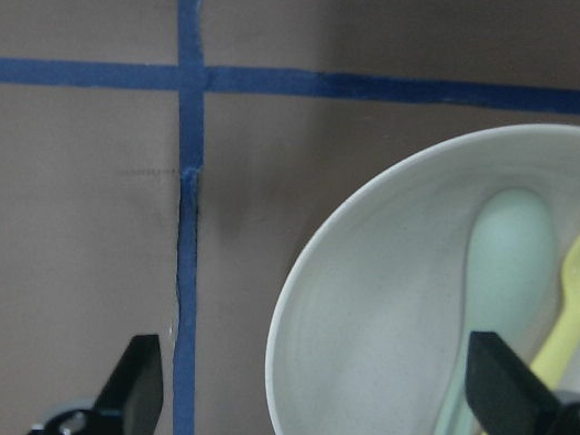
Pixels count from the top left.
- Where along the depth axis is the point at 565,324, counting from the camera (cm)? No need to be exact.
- Roughly 23 cm.
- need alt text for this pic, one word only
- Tableware
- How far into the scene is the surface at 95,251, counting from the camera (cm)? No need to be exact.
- Roughly 22 cm.
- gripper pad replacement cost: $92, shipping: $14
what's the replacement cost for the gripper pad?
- The gripper pad replacement costs $92.
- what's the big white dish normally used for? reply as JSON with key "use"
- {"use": "holding or serving food"}
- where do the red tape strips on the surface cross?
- The tape strips are blue, not red, and they cross near the top left.
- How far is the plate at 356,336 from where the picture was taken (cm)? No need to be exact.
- Roughly 24 cm.
